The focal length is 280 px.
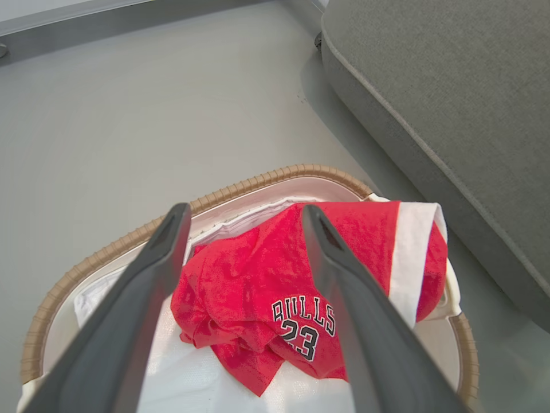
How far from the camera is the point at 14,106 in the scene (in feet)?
1.181

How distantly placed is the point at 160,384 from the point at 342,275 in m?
0.248

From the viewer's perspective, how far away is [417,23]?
29.3 cm

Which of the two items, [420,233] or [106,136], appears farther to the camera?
[106,136]

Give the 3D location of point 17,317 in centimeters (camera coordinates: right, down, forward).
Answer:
(-28.9, 12.7, 27.6)

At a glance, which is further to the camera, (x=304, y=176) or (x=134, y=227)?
(x=134, y=227)

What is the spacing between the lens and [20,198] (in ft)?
1.048

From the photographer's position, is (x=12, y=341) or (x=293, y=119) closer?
(x=12, y=341)

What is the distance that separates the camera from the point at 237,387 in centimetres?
26.5

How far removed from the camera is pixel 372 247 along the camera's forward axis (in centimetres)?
20.3

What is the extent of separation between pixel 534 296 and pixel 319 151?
1.045 ft

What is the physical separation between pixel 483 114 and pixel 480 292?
275 millimetres

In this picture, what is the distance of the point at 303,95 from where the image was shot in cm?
50.2

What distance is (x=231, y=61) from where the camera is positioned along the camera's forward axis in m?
0.495

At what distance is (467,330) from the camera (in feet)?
0.765

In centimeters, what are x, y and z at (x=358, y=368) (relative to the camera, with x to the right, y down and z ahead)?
(1.9, 3.6, 6.5)

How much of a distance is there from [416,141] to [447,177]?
55 mm
